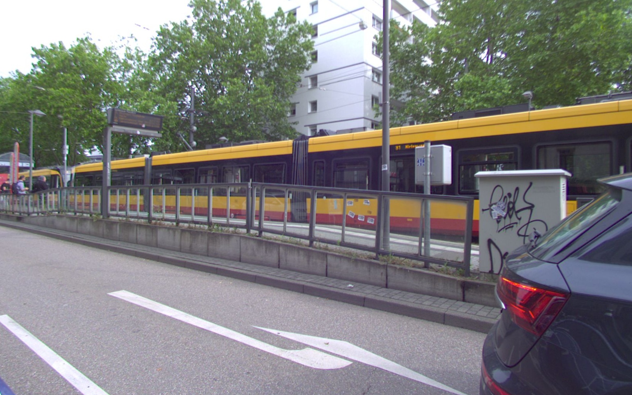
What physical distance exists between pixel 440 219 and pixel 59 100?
3918 centimetres

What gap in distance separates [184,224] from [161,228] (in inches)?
30.8

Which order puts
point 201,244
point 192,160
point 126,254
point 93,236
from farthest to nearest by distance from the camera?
point 192,160, point 93,236, point 126,254, point 201,244

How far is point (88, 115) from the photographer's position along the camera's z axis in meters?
40.5

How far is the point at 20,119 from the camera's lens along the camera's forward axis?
154 feet

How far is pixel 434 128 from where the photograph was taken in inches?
430

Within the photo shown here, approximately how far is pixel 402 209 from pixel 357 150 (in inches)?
93.4

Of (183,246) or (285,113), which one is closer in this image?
(183,246)

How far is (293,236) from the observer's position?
20.9 ft

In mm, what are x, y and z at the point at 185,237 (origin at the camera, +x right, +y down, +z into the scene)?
(-2785, 842, 8173)

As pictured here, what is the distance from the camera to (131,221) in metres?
10.0

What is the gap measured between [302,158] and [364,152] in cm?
253

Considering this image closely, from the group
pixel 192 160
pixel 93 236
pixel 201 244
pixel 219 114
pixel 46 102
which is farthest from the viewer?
pixel 46 102

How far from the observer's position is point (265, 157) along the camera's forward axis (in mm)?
15050

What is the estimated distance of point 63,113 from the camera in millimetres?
37003

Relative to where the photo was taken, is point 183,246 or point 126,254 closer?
point 183,246

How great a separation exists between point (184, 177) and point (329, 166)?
12.5 meters

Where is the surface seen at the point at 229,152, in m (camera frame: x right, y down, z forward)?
(-3.74, -1.86, 16.44)

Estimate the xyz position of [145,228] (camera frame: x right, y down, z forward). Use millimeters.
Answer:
(-4161, 733, 9248)

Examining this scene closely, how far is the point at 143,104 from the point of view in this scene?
3363 cm

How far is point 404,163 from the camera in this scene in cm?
1388

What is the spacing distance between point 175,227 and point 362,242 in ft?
14.6

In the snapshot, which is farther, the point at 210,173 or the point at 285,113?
the point at 285,113
